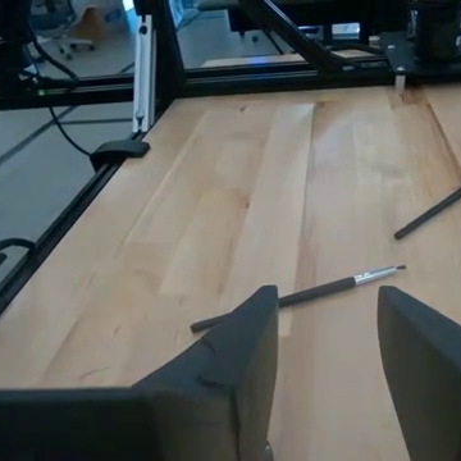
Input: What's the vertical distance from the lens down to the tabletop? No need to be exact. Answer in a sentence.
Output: The camera is at 19 centimeters.
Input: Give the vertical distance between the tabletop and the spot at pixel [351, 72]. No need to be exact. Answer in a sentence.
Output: Its height is 2 centimeters.
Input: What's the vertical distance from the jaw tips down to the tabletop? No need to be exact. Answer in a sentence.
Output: The drop is 11 centimeters.
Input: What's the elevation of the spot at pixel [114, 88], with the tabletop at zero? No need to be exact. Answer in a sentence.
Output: It's 2 centimeters up.
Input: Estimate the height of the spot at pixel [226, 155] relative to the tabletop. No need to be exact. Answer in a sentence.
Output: Its height is 0 centimeters.
